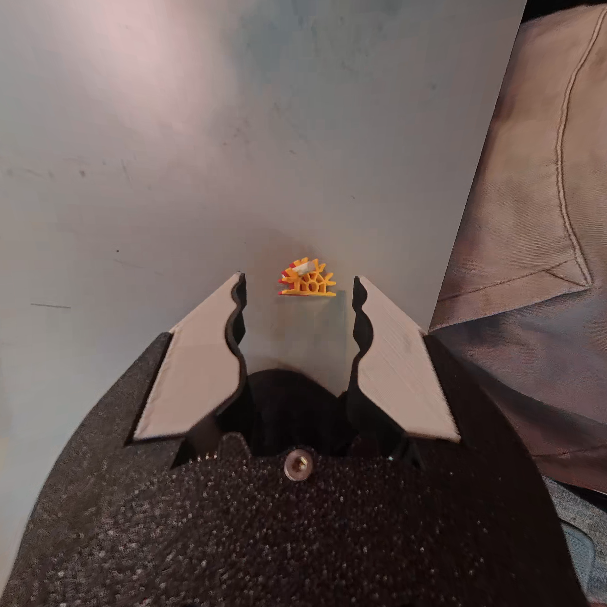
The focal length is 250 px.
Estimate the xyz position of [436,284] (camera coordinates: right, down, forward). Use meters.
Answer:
(0.094, -0.013, 0.179)

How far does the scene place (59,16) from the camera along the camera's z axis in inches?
7.33

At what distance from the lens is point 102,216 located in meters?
0.176

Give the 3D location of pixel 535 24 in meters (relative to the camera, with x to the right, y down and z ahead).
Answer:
(0.180, -0.217, 0.198)

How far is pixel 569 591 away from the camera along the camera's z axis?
0.133 ft

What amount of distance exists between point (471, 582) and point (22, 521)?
0.823ft

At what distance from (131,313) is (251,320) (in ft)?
0.263

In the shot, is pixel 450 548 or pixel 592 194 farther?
pixel 592 194

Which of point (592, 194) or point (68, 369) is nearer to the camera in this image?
point (592, 194)

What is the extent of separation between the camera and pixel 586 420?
17.3 centimetres

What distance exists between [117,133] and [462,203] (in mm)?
252

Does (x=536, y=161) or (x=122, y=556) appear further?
(x=536, y=161)

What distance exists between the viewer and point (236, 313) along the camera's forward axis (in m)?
0.103

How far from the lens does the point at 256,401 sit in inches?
6.14

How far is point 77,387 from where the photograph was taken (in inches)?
6.53

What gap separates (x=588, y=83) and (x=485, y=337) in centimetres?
17.2

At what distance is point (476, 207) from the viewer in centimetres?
18.6

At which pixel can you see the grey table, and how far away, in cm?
(164, 164), 18.0 cm
